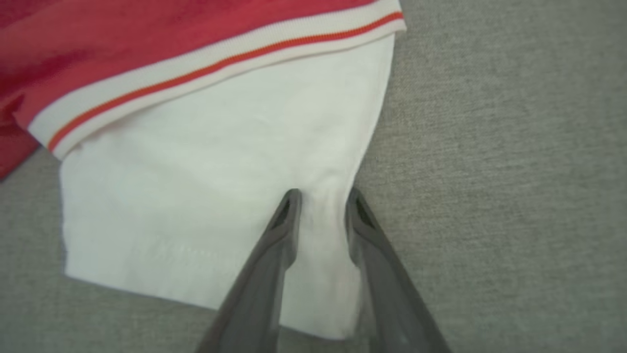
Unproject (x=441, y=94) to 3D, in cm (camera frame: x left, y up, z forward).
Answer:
(-5.1, 3.2, 9.5)

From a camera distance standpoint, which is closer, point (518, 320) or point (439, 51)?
point (518, 320)

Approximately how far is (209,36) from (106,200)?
0.075 metres

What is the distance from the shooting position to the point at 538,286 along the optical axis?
7.6cm

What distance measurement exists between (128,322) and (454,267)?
0.121 m

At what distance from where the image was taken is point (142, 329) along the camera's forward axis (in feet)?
0.289

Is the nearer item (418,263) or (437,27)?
(418,263)

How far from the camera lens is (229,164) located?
3.61 inches

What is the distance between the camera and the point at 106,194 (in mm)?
90

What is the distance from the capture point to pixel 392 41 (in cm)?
10.1

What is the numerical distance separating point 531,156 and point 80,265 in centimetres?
17.8

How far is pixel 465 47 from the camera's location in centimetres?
9.9

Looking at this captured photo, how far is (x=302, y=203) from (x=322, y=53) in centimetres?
6.1

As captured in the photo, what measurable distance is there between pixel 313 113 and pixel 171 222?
0.067m

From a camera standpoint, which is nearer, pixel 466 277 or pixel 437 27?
pixel 466 277

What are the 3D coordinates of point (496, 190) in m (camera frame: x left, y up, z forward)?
(-0.065, -0.006, 0.084)

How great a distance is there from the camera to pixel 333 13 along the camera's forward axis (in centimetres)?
9.9

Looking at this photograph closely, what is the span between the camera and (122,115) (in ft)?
0.300

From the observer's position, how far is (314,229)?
85mm

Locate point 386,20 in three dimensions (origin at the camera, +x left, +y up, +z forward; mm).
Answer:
(-31, 64, 99)

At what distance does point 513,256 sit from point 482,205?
1.9cm
